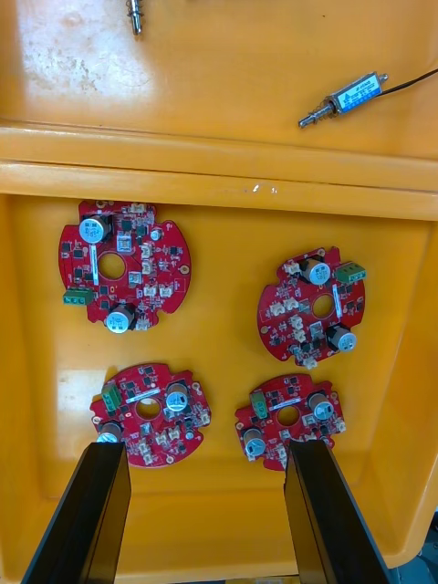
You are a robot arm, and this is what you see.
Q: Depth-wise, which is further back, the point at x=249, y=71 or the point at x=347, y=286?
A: The point at x=347, y=286
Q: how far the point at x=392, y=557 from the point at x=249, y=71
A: 393 millimetres
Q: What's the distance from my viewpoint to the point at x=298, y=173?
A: 181 millimetres
